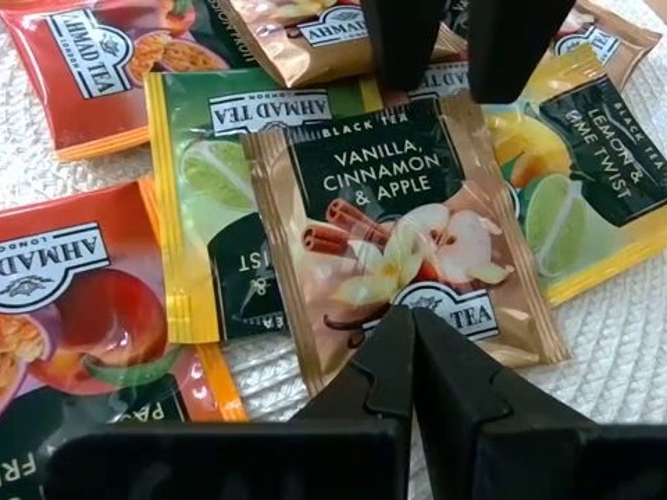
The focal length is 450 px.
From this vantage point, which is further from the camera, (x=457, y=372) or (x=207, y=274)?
(x=207, y=274)

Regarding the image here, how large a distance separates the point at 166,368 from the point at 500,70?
0.311 feet

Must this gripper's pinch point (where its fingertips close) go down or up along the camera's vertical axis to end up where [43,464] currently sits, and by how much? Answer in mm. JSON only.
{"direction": "down", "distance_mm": 20}

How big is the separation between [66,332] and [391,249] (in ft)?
0.234

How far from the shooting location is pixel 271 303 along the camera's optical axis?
0.338 ft

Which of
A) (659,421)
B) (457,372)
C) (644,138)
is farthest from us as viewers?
(644,138)

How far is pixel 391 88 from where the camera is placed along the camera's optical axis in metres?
0.123

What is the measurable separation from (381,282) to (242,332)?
0.108ft

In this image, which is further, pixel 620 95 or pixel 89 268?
pixel 620 95

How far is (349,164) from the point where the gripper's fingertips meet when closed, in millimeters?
44

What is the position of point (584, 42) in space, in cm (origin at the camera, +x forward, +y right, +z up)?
(13.4, 7.9, 6.6)

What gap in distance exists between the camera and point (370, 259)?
0.346ft

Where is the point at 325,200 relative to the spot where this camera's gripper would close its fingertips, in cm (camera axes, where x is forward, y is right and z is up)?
(0.1, -2.2, 3.2)

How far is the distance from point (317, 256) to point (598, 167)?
8.1cm

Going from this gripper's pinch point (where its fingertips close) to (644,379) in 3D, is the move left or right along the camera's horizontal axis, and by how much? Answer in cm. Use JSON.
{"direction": "right", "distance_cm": 5.4}

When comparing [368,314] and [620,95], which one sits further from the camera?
[620,95]

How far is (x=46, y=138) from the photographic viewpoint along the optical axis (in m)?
0.118

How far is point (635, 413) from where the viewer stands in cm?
10.0

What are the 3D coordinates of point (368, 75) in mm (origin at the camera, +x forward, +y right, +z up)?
(126, 10, 49)

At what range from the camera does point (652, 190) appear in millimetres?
116

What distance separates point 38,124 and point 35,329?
0.178 ft

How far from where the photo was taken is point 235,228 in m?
0.109

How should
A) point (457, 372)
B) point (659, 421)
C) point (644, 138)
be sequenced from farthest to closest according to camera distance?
point (644, 138), point (659, 421), point (457, 372)

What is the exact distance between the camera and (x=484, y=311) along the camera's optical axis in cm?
10.4

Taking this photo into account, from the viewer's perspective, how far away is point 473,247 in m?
0.107

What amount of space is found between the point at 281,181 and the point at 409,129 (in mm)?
36

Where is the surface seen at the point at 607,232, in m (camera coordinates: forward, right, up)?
(0.113, 0.073, 0.005)
